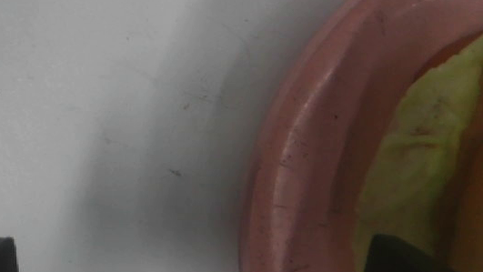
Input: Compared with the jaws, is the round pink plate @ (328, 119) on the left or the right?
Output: right
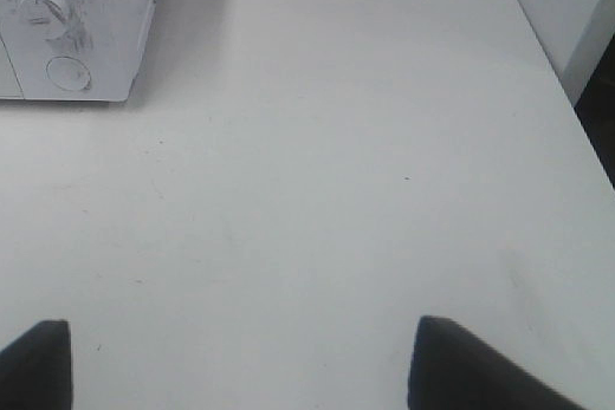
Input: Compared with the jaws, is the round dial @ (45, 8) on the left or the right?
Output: left
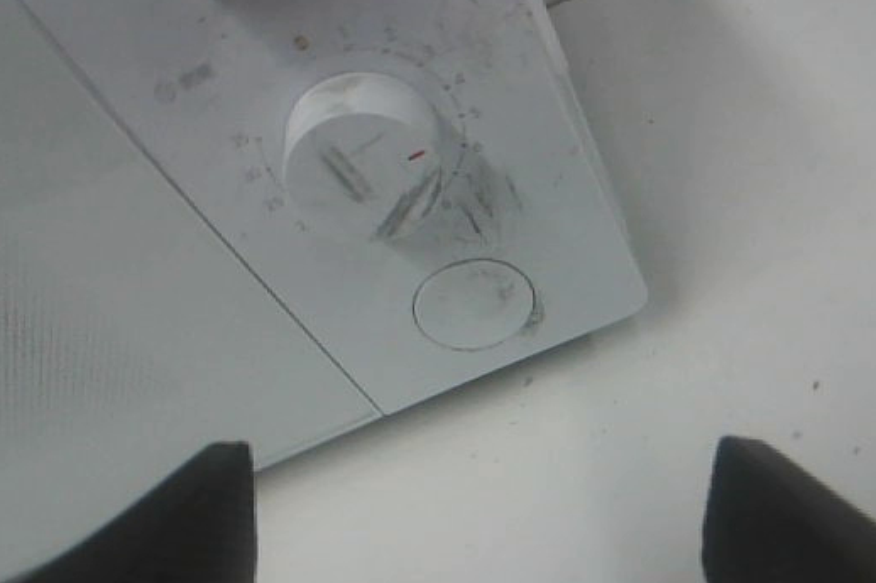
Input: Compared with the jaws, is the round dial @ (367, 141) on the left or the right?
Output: left
